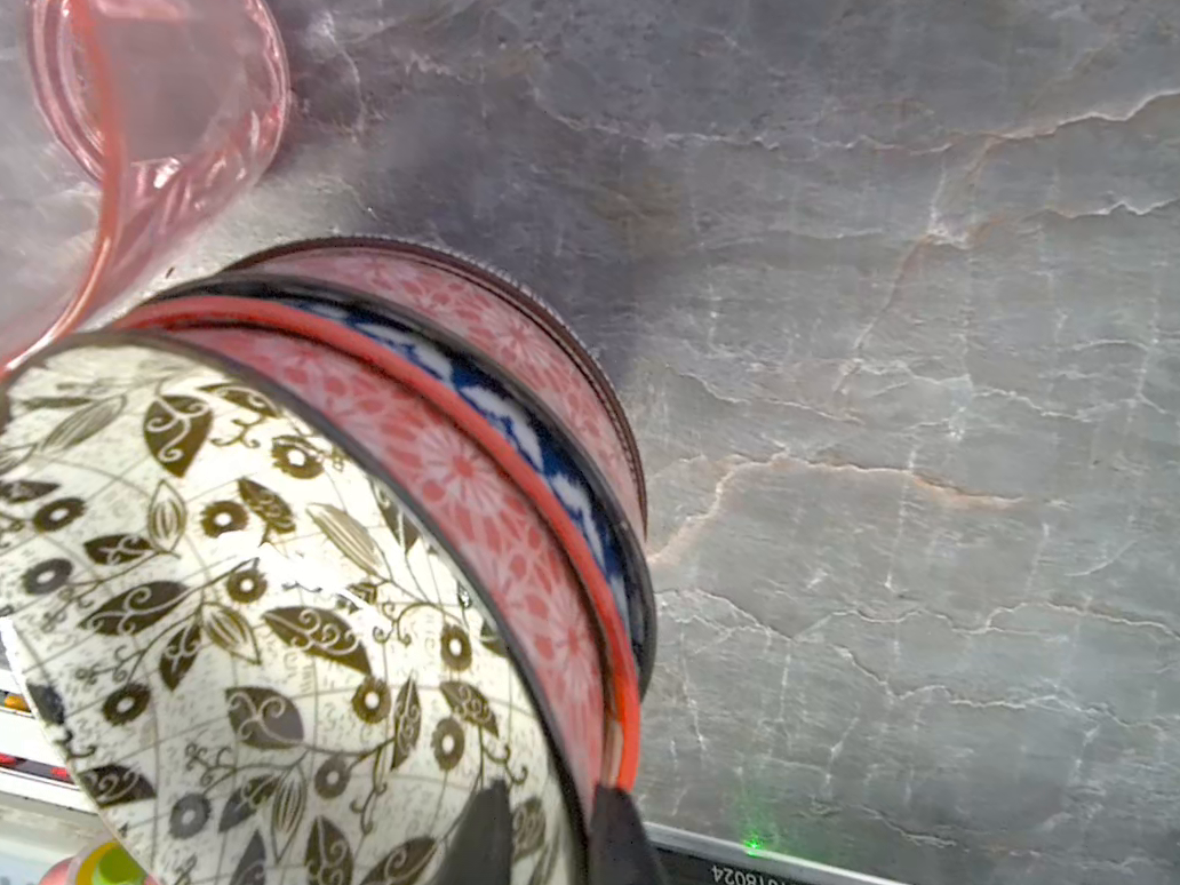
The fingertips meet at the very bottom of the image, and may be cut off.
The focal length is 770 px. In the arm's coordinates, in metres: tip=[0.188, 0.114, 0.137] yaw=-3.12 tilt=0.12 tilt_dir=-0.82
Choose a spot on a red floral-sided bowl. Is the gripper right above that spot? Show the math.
Red floral-sided bowl: pixel (479, 460)
Spot straight below the gripper: (574, 407)
Gap right in the picture ≈ -0.009 m
Gap up in the picture ≈ 0.037 m (measured in the arm's xy plane; from this camera angle, the point appears below the landing spot)
Picture right, in the arm's axes = (cos(yaw), sin(yaw)) = (cos(-3.12), sin(-3.12)) = (-1.000, -0.022)
Picture up, in the arm's axes = (-sin(yaw), cos(yaw)) = (0.022, -1.000)
Move = gap right × picture right + gap up × picture up = -0.009 × (-1.000, -0.022) + 0.037 × (0.022, -1.000) = (0.010, -0.037) m
Target = tip + move = (0.188, 0.114) + (0.010, -0.037) = (0.198, 0.077) m
Length of the move = √(0.010² + (-0.037)²) = 0.038 m
Lined up (within 0.02 m)? 0.038 ≥ 0.02, so no
